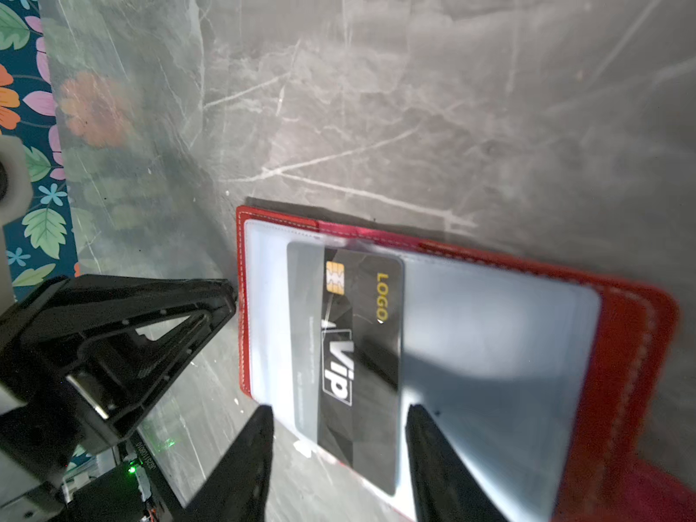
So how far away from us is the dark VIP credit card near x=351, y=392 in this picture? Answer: 121 millimeters
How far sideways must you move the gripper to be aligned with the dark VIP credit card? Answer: 8 millimeters to the right
